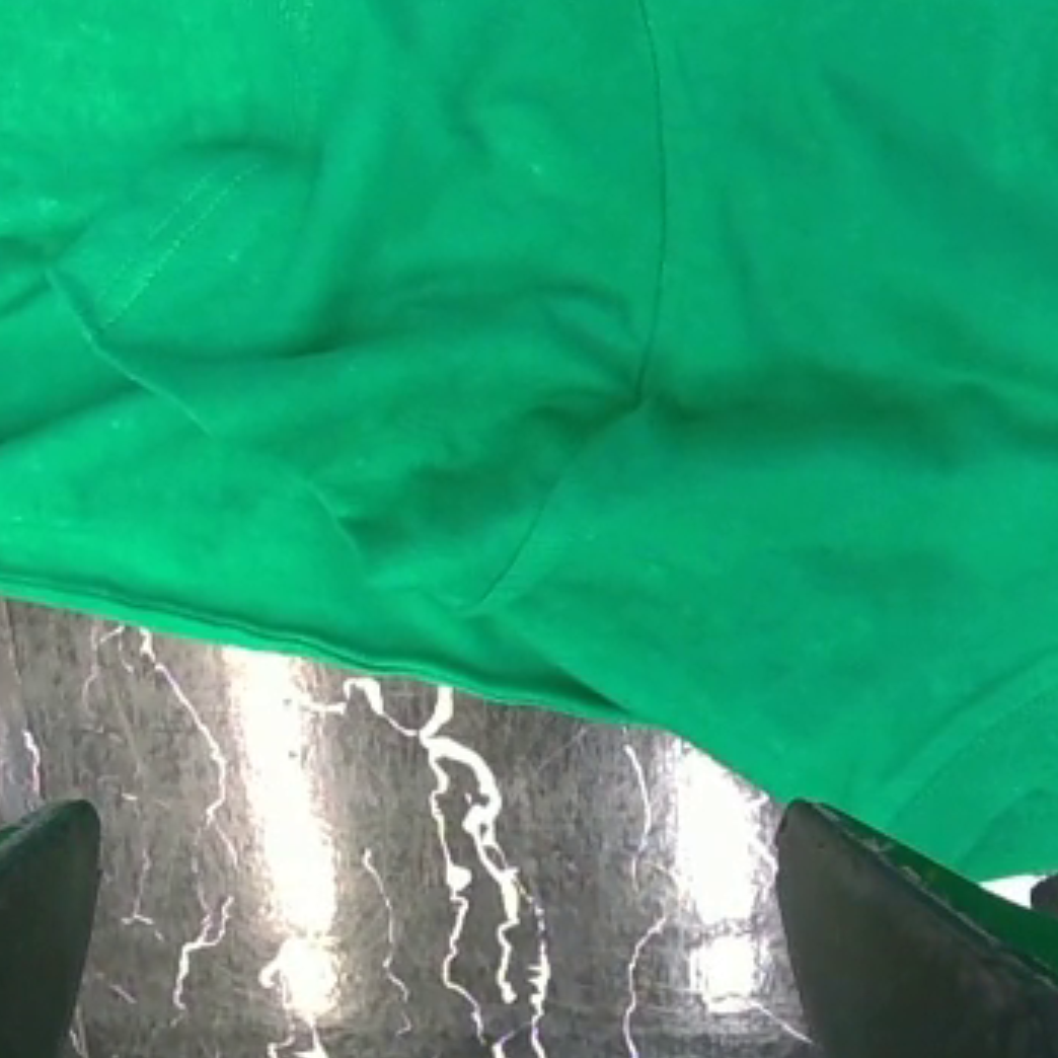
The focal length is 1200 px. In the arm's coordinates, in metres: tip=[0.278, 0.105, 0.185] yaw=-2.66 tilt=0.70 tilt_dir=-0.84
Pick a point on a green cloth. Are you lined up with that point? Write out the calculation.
Green cloth: pixel (843, 360)
Going straight down, the gripper lands at: (573, 629)
Error right in the image: about 0.064 m
Error up in the image: about 0.066 m
Image right, in the arm's axes = (cos(yaw), sin(yaw)) = (cos(-2.66), sin(-2.66)) = (-0.886, -0.463)
Image up, in the arm's axes = (-sin(yaw), cos(yaw)) = (0.463, -0.886)
Move = error right * image right + error up * image up = 0.064 * (-0.886, -0.463) + 0.066 * (0.463, -0.886) = (-0.026, -0.088) m
New position = tip + move = (0.278, 0.105) + (-0.026, -0.088) = (0.252, 0.017) m
Length of the move = sqrt((-0.026)^2 + (-0.088)^2) = 0.092 m
Lined up (within 0.02 m)? 0.092 >= 0.02, so no
